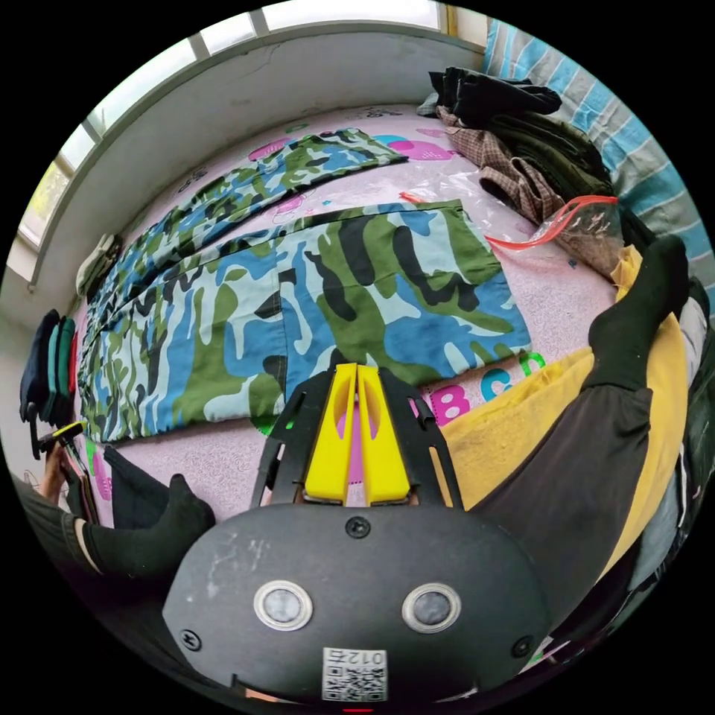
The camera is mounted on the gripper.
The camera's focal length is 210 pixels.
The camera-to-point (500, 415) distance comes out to 7 inches.
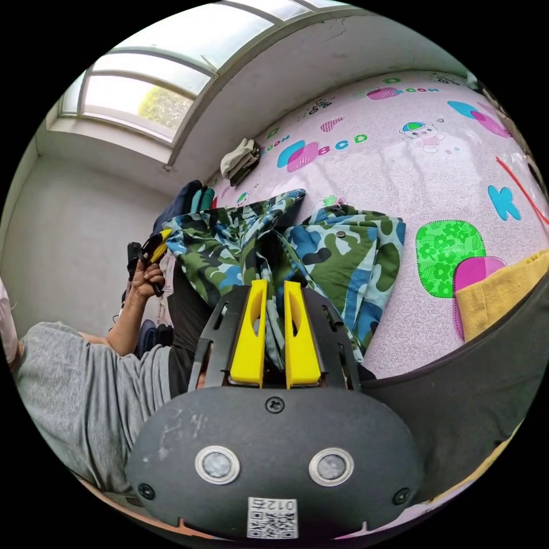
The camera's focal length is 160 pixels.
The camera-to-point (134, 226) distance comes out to 69 inches.
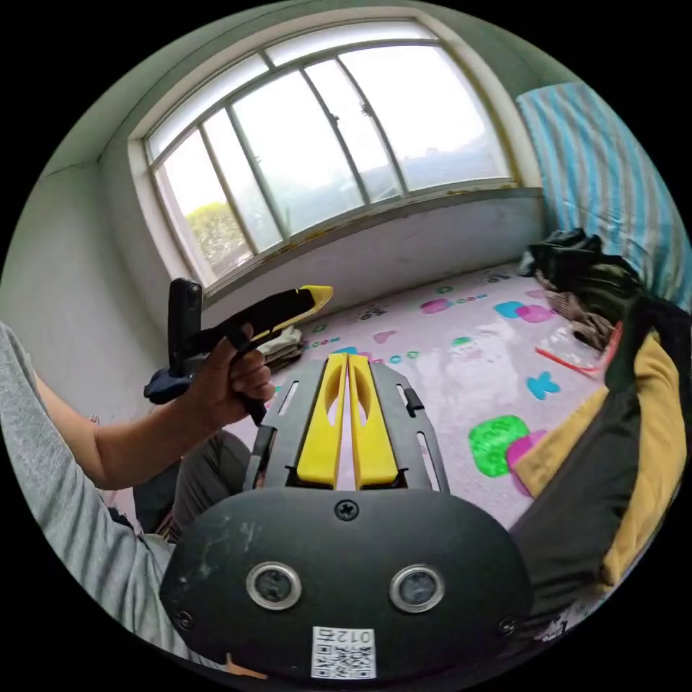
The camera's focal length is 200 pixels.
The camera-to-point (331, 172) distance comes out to 45 inches.
